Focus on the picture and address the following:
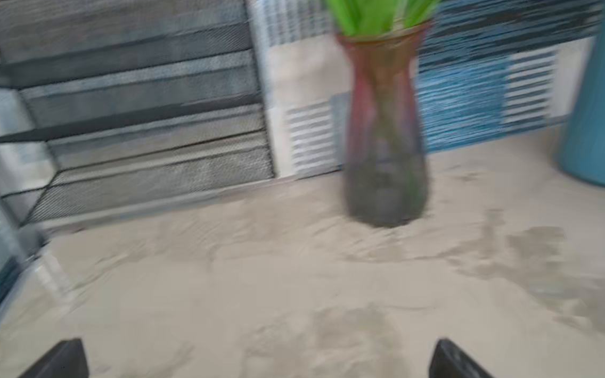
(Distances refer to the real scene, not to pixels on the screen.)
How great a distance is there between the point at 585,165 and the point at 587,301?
18.5 centimetres

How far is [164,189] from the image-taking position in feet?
1.736

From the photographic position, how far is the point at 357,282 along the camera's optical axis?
1.287 feet

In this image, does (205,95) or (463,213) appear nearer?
(463,213)

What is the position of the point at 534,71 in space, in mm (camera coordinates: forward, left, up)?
(584, -348, 171)

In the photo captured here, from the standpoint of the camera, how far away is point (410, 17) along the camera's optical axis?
337 mm

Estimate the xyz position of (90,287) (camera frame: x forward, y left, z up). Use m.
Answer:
(0.422, 0.263, -0.113)

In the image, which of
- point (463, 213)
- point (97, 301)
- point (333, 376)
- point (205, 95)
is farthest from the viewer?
point (205, 95)

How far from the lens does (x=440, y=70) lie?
0.554m

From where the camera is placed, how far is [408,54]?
0.355m

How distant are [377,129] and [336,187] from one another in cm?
14.8

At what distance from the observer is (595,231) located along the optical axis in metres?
0.416

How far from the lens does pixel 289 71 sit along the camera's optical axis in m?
0.510

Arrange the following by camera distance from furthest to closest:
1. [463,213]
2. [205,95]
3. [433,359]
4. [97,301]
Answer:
[205,95], [463,213], [97,301], [433,359]

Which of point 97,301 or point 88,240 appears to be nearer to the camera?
point 97,301

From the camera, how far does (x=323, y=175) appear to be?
590 mm

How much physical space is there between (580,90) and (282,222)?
0.378 meters

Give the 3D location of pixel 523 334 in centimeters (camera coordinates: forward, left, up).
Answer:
(33.4, -17.8, -10.9)

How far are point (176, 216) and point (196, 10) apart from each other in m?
0.274

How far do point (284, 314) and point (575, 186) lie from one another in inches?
14.91

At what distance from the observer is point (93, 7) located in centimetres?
41.1

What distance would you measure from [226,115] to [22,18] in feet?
0.930

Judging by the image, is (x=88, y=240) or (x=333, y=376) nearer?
(x=333, y=376)
